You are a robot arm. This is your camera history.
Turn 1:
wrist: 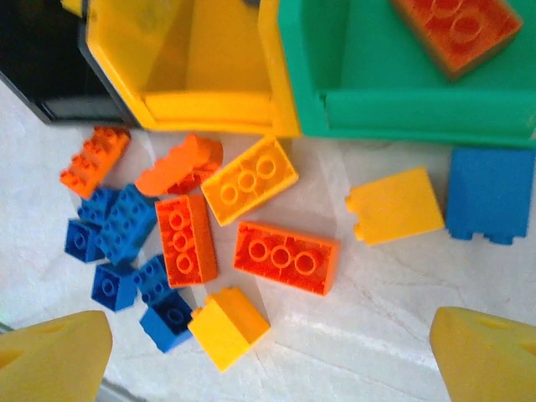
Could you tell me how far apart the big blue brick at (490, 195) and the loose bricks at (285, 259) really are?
11.5cm
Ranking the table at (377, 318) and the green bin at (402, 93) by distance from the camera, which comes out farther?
The table
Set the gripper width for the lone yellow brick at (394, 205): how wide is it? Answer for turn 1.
3.9cm
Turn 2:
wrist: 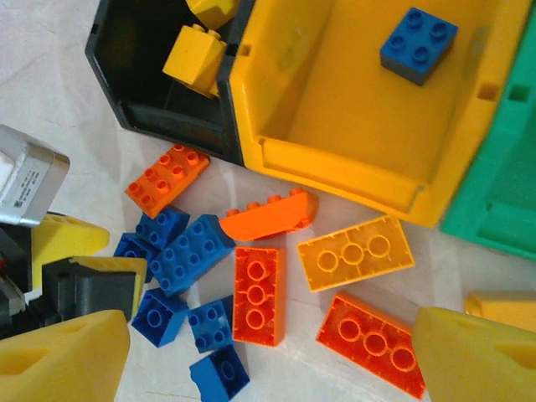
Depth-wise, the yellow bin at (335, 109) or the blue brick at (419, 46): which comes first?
The blue brick
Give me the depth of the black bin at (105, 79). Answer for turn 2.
23.2cm
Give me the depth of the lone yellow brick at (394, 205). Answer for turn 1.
16.5cm
